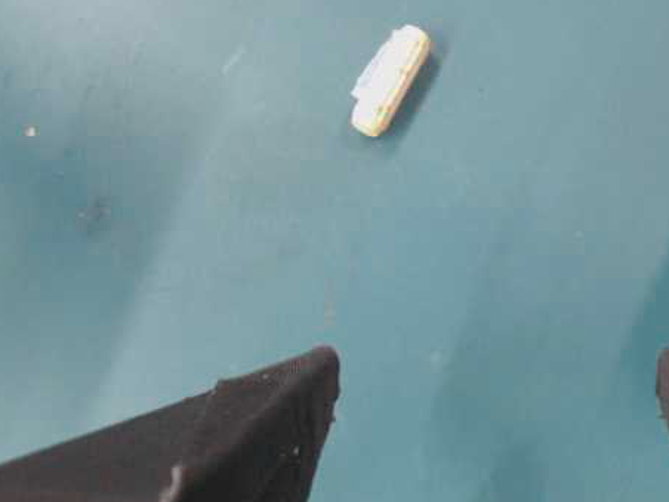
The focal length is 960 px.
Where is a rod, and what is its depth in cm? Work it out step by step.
Pixel: (388, 80)
Edge pixels: (357, 131), (416, 27)
Size in the image = √((416 - 357)² + (131 - 27)²) = 120 px
True size ≈ 2.5 cm
Distance = focal length × true size / size in the image = 960 × 2.5 / 120 = 20.0 cm
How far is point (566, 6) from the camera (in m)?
0.208
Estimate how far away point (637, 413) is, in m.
0.203
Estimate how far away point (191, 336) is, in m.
0.196
